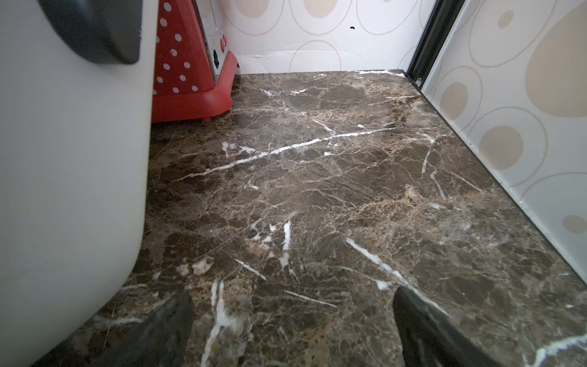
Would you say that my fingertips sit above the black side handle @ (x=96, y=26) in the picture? No.
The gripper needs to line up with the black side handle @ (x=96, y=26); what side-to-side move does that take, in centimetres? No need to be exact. Roughly 6 cm to the left for the black side handle @ (x=96, y=26).
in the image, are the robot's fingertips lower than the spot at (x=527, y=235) Yes.
